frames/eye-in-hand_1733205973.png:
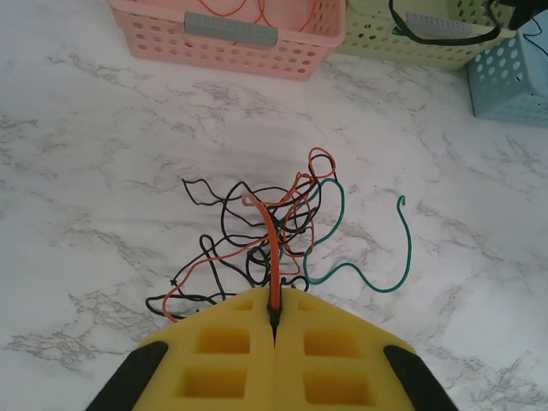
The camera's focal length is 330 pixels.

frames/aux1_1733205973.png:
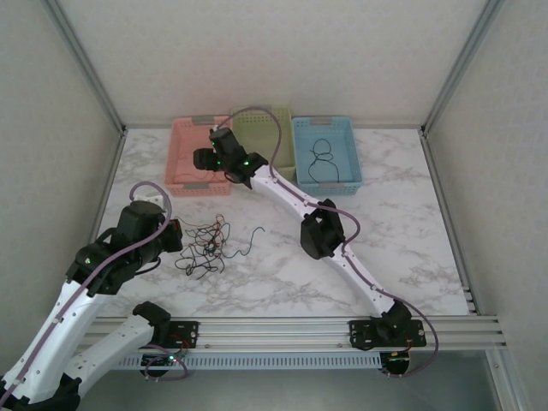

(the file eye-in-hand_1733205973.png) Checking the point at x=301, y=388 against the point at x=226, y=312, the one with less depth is the point at x=301, y=388.
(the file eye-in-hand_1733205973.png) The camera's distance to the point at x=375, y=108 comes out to 15.7 inches.
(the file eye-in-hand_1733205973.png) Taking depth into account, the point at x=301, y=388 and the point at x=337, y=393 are 0.5 inches apart.
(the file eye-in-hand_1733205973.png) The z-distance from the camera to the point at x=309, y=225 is 13.6 inches.
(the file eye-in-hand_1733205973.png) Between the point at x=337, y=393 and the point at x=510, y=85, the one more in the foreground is the point at x=337, y=393.
